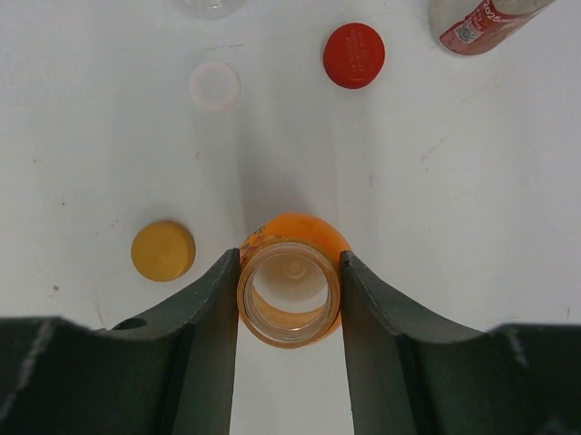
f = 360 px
Suppose the orange bottle at 289,292 and the red cap at 354,54 traded spots. Would the orange bottle at 289,292 then be nearer the camera than the red cap at 354,54?
no
Which should a helper touch first if told to work through the objects from right to left in this photo, the white cap at 214,83 or the red cap at 354,54?
the red cap
Which would survive longer if the image were gradually cropped from the left: the white cap at 214,83 or the red cap at 354,54?
the red cap
Consider two claims. First: the red cap at 354,54 is farther from the lens than the orange bottle at 289,292. Second: the orange bottle at 289,292 is farther from the lens than the red cap at 354,54. Which one is correct, the first claim or the second claim?
the first claim
